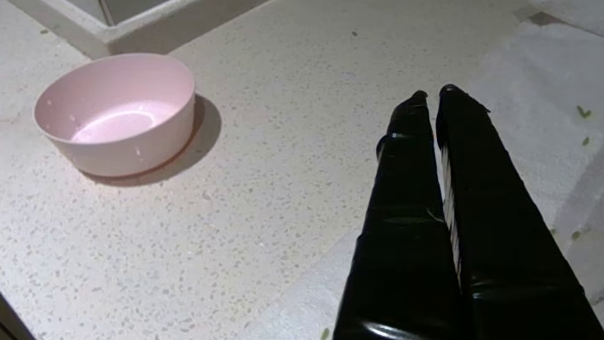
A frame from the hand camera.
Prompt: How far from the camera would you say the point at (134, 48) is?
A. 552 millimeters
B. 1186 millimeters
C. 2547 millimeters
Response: A.

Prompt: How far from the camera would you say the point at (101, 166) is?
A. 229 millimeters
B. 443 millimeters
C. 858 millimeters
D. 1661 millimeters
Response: B.

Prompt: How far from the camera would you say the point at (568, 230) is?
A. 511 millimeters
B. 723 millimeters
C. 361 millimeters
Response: C.

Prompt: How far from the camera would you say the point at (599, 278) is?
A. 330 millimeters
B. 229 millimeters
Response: A.

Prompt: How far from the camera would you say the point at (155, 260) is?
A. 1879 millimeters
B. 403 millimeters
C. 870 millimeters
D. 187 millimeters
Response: B.

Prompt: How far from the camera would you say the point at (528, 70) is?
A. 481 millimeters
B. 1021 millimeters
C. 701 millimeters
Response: A.

